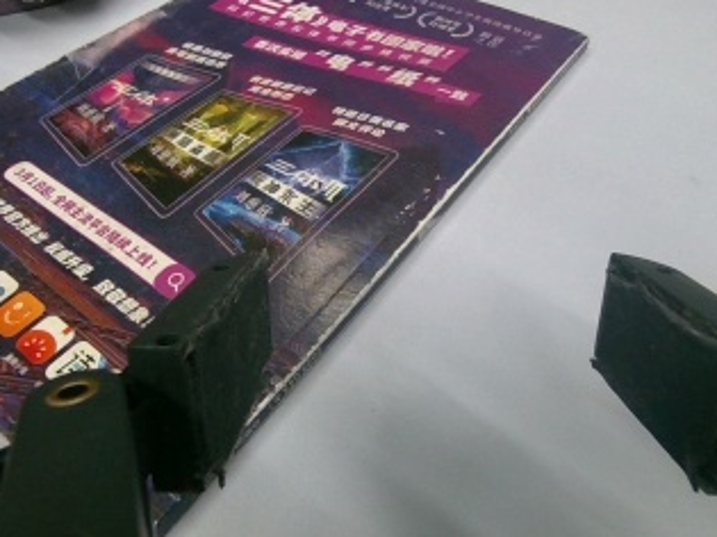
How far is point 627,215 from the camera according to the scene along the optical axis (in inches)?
6.29

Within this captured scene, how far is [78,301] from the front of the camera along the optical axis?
15.1 cm

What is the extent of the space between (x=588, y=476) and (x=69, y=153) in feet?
0.669

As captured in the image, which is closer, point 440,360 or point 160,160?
point 440,360

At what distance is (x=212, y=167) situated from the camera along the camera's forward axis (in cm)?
18.2

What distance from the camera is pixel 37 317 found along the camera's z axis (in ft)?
0.488

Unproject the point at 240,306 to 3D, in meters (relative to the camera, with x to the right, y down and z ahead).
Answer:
(-0.020, 0.006, 0.086)

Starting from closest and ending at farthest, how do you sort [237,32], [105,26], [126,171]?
[126,171], [237,32], [105,26]

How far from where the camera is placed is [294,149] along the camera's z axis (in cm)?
18.3

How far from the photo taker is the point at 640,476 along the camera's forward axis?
0.111 m

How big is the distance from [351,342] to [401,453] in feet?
0.111

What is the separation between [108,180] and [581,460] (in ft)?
0.575

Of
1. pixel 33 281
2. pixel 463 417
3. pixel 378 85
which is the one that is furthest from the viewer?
pixel 378 85

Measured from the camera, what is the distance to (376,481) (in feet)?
0.384

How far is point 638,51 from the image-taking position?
219 mm

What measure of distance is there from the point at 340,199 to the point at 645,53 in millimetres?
165

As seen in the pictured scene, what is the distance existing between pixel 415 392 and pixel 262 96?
0.460ft

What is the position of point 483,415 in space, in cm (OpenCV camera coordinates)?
(3.2, 3.7, 12.4)

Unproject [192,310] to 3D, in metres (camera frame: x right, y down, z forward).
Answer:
(-0.025, 0.006, 0.078)

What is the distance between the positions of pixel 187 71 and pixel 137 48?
0.033 metres

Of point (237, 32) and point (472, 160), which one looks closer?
point (472, 160)

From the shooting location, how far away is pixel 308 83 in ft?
0.691
